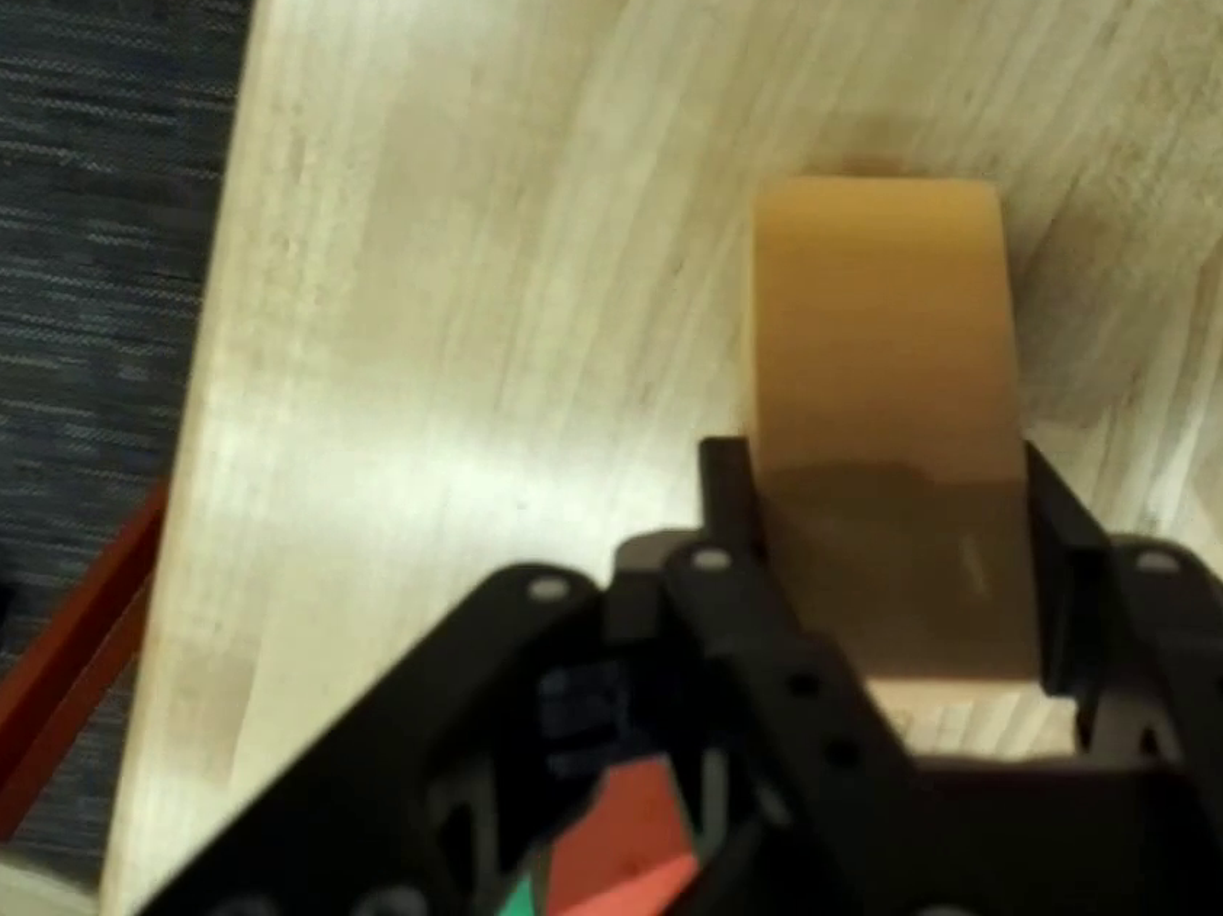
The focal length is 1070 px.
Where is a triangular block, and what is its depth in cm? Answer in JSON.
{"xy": [883, 321], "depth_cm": 15.3}
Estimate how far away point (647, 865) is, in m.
0.196
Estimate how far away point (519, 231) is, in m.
0.181
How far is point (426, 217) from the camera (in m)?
0.181
